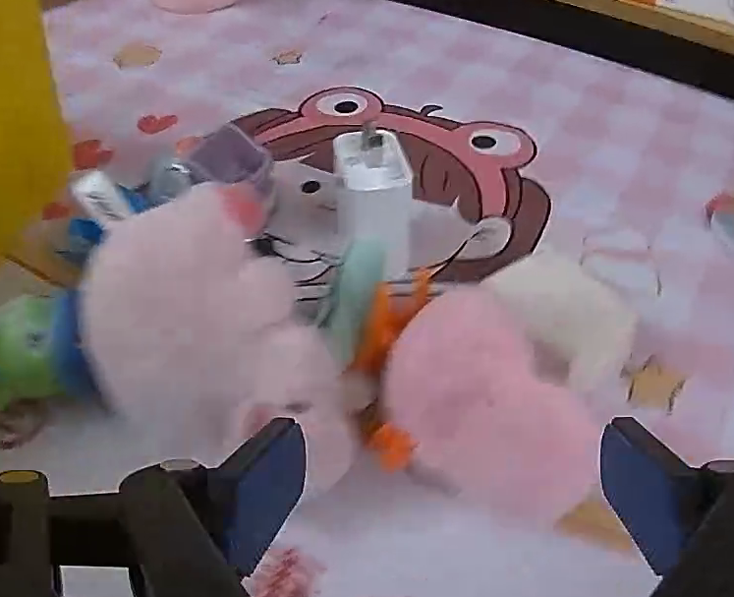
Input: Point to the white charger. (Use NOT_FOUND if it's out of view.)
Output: 370,194
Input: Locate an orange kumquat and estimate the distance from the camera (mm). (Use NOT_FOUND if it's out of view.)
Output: NOT_FOUND
